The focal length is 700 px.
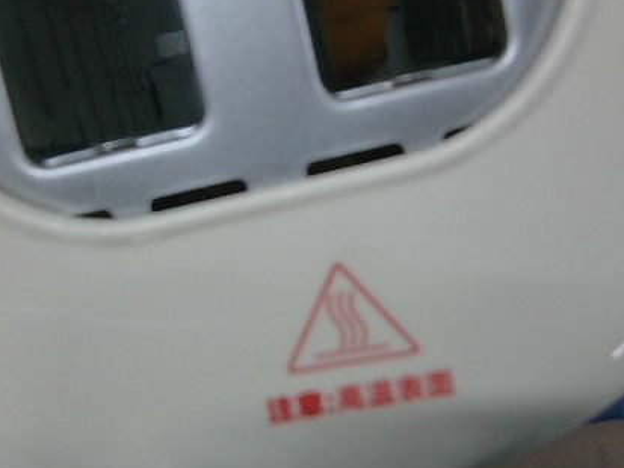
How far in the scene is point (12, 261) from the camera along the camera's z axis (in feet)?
0.312

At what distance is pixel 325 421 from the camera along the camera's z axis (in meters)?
0.097

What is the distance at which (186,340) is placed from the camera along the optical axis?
9.6 cm

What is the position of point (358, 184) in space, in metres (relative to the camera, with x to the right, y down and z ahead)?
(0.006, -0.007, 0.094)

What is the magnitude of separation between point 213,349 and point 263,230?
18mm

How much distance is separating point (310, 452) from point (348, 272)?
0.026 metres

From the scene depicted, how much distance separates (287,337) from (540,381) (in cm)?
3.6

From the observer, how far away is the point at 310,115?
96mm

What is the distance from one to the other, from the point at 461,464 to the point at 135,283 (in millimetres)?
53

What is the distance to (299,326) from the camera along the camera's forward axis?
0.096 m

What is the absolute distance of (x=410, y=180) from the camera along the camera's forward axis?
0.093 m

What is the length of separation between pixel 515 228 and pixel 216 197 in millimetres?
41

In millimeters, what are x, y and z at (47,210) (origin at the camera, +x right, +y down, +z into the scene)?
(-36, -3, 96)

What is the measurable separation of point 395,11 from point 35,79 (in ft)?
0.195

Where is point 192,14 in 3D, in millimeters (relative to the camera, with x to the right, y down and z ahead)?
(-16, -30, 93)

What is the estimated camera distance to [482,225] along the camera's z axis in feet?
0.308

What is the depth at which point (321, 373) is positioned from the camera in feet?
0.316

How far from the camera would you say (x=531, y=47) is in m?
0.093
